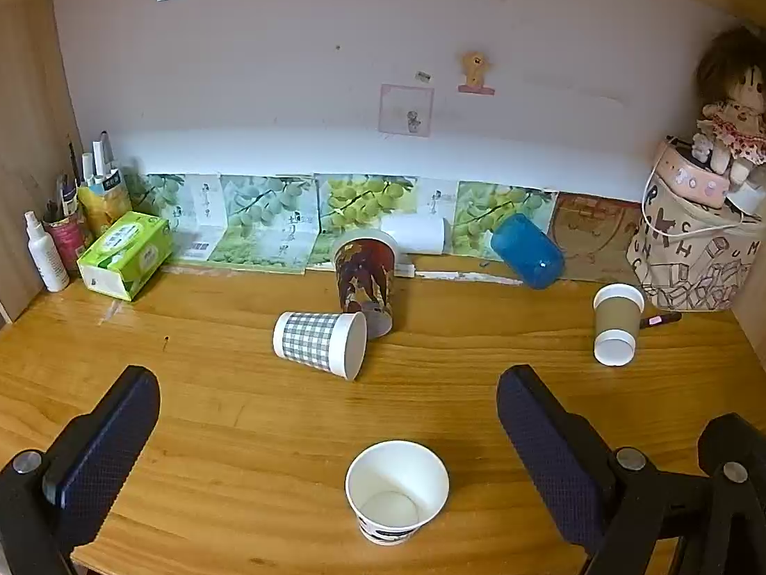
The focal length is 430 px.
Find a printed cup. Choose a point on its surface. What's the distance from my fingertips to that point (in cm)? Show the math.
Where the fingertips would meet: at (323, 361), depth ≈ 13.1 cm
Printed cup: at (363, 257), depth ≈ 50.4 cm
Forward = object depth − fingertip depth = 50.4 − 13.1 = 37.3 cm
Right of the fingertips ≈ 4.6 cm
Down from the fingertips ≈ -2.6 cm
Straight-line distance = √(forward² + right² + down²) = √(37.3² + 4.6² + (-2.6)²) = 37.7 cm
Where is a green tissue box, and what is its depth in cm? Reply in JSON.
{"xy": [135, 245], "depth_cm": 56.3}
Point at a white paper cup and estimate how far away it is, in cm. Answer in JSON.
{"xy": [397, 486], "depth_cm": 29.7}
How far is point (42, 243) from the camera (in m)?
0.54
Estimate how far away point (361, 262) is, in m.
0.50
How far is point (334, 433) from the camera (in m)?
0.39
